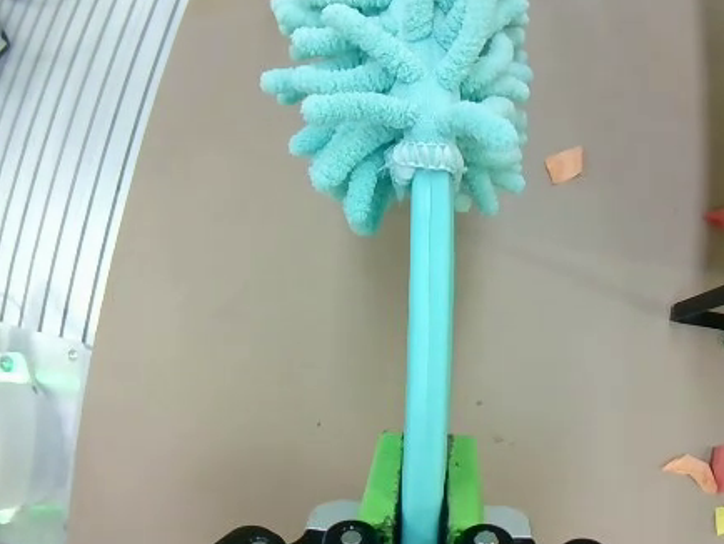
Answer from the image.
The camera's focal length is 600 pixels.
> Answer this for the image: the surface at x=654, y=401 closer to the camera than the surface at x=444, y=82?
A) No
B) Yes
A) No
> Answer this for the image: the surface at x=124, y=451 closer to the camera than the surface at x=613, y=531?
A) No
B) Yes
A) No
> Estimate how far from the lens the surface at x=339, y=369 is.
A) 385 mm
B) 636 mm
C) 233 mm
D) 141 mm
A) 385 mm
